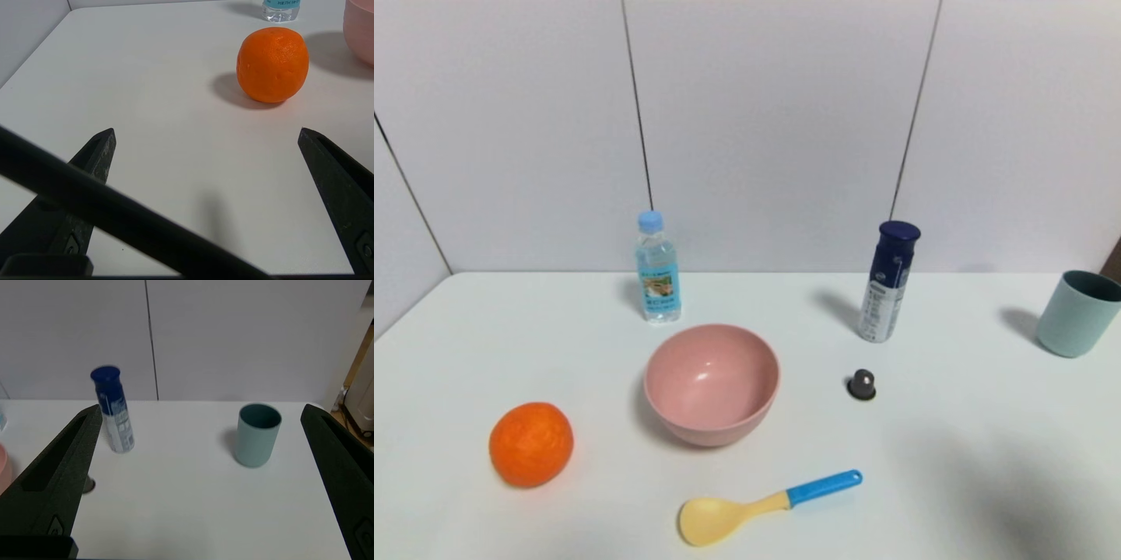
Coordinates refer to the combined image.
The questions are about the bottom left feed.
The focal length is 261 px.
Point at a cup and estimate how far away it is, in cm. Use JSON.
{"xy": [256, 434], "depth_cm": 42.2}
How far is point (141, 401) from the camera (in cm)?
65.4
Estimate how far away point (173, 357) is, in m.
0.572
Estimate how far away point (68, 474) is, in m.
0.084
